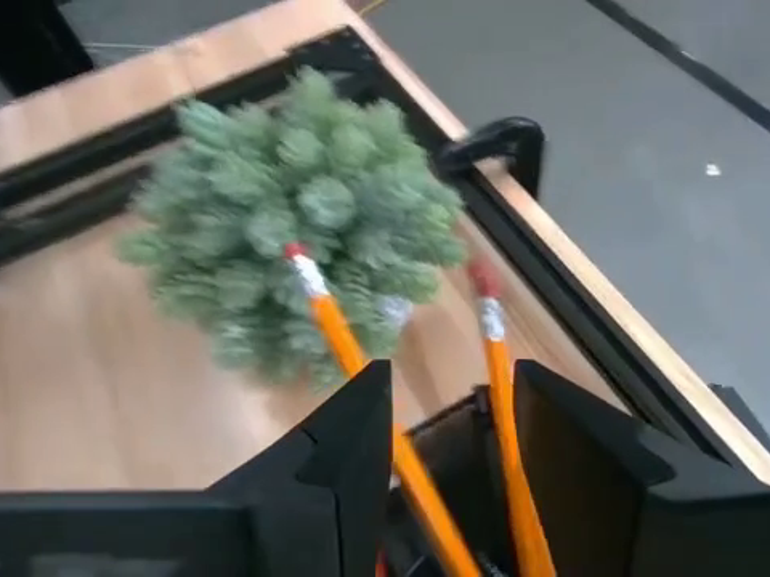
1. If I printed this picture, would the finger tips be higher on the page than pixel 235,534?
yes
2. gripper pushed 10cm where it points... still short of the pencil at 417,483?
no
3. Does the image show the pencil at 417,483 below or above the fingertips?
below
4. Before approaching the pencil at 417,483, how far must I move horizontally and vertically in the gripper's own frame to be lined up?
left by 0.8cm, down by 6.4cm
